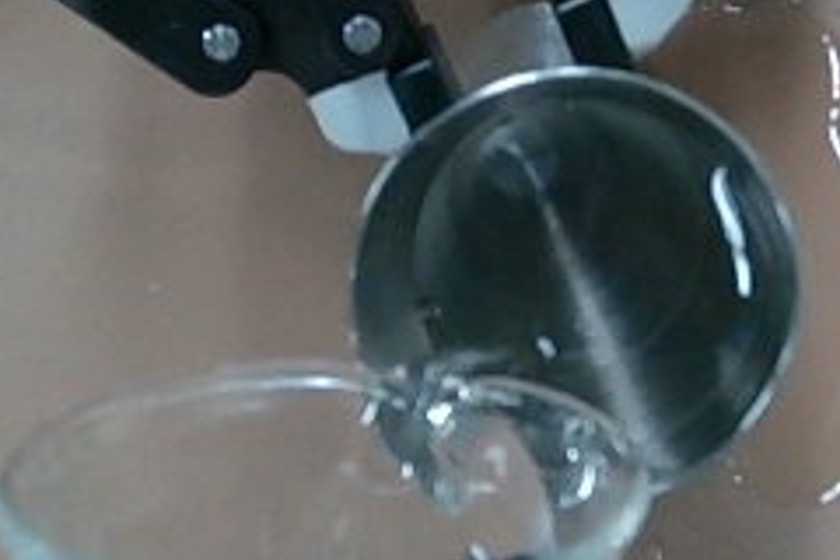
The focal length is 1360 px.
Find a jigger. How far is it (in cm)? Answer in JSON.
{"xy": [579, 236], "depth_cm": 16.5}
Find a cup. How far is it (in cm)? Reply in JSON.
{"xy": [432, 544], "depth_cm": 14.7}
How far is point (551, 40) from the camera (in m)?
0.187
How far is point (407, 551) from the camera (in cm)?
15.0
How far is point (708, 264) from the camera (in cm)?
16.3
